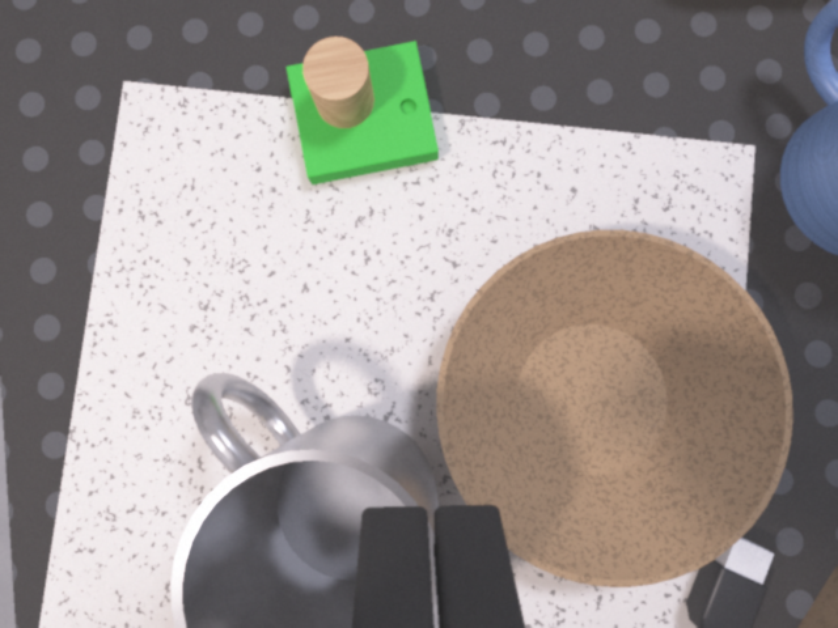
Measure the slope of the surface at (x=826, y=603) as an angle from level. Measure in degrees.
90°
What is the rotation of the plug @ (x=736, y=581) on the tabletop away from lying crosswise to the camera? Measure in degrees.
66°
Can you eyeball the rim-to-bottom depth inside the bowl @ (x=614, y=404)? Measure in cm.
3.3 cm
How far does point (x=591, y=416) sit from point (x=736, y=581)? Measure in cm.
9.0 cm
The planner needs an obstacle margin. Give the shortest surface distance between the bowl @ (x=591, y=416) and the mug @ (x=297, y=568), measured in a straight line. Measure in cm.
0.8 cm
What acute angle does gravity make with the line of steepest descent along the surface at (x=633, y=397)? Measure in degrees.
90°
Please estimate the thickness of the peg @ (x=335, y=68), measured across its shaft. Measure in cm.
2.8 cm
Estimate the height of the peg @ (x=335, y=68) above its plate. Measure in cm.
3.1 cm
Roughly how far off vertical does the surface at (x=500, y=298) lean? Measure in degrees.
45°
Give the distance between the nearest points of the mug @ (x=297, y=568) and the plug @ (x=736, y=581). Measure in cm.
12.0 cm
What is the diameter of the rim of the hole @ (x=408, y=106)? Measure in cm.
0.8 cm
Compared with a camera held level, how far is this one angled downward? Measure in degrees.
85°
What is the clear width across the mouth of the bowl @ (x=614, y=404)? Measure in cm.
14.0 cm
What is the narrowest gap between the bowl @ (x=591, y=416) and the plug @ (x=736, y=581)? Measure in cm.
2.2 cm
